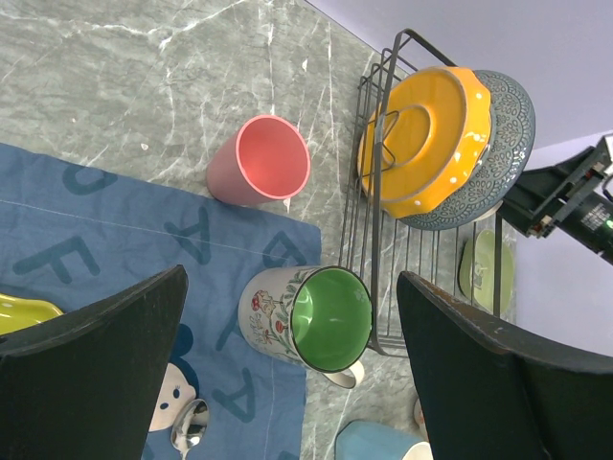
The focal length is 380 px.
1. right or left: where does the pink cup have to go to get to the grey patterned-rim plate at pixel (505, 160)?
right
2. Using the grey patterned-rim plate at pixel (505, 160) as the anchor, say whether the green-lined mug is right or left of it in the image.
left
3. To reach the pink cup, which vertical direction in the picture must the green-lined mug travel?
up
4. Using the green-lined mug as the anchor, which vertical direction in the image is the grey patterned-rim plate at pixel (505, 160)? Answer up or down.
up
